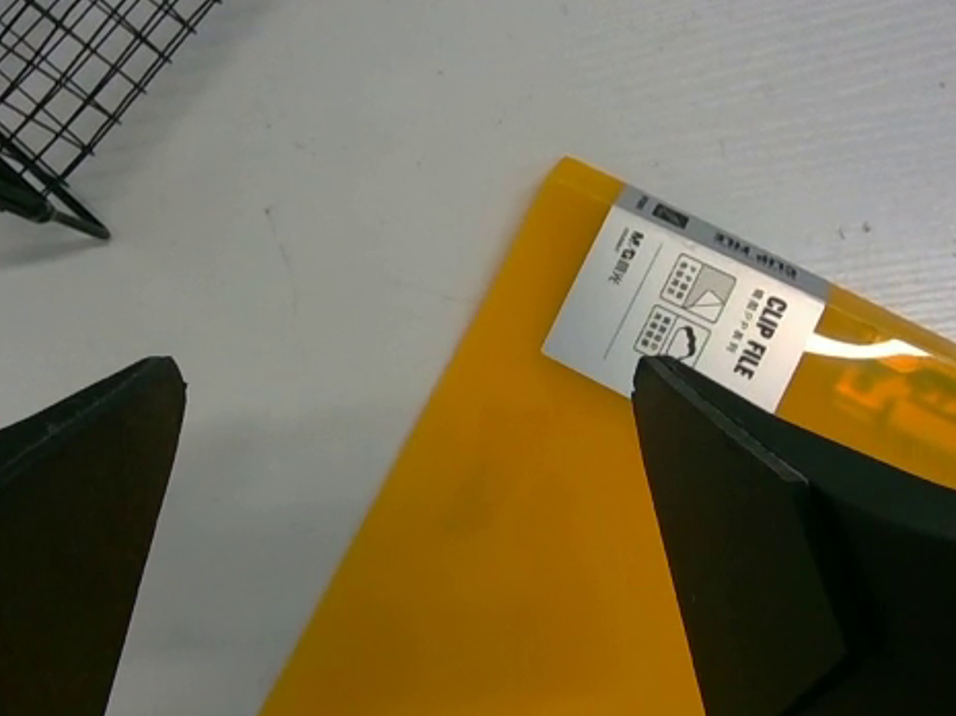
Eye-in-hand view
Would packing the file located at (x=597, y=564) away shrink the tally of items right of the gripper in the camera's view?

yes

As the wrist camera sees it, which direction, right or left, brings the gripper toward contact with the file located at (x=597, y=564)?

right

